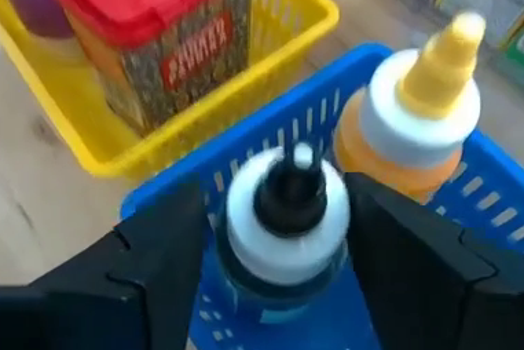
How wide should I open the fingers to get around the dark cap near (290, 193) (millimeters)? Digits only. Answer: 13
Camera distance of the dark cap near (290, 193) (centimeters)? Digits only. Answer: 8.3
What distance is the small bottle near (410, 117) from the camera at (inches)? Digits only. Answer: 4.1
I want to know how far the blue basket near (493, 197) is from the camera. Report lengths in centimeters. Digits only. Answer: 15.3
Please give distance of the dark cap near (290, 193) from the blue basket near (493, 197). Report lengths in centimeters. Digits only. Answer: 10.5
